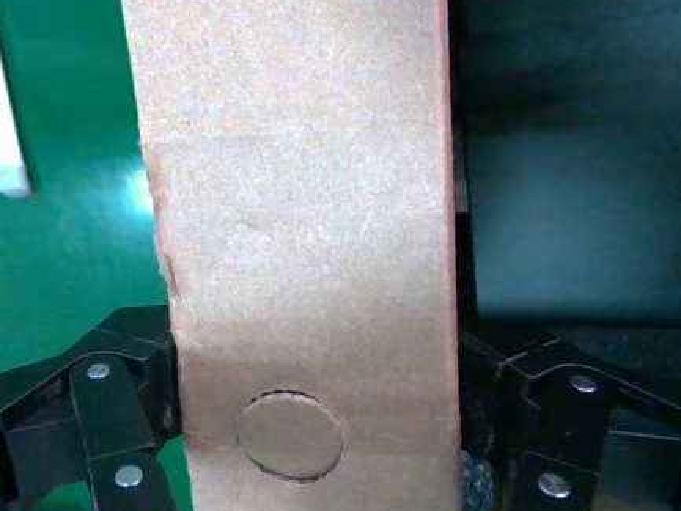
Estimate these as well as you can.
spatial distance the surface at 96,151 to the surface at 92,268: 220 millimeters.
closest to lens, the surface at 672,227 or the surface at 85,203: The surface at 672,227.
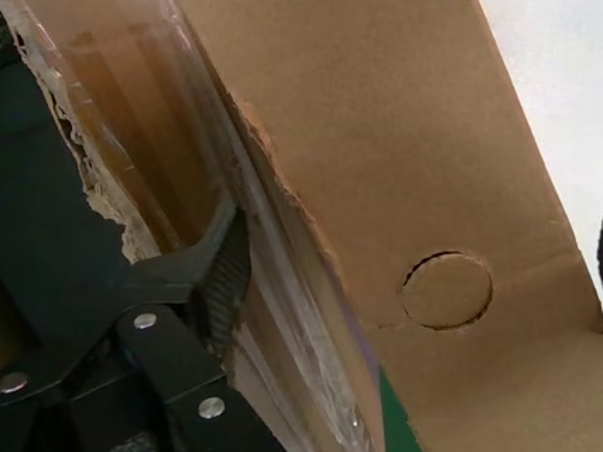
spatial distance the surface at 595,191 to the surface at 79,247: 354 millimeters.
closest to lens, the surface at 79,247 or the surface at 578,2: The surface at 578,2.
